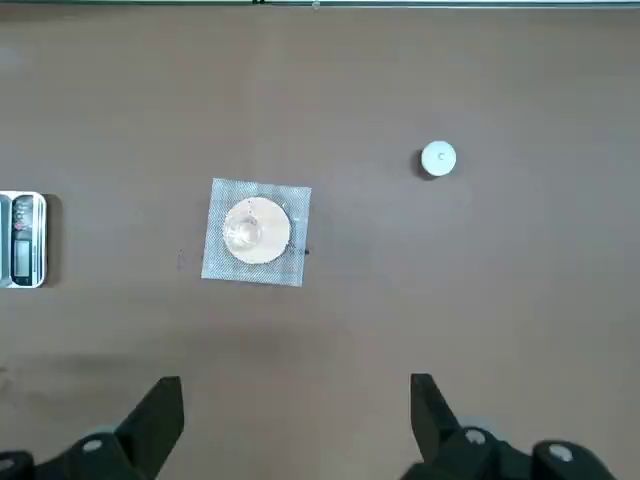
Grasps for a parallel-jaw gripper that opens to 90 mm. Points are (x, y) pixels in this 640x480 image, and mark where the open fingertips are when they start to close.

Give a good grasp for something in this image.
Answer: [[420, 142], [447, 180]]

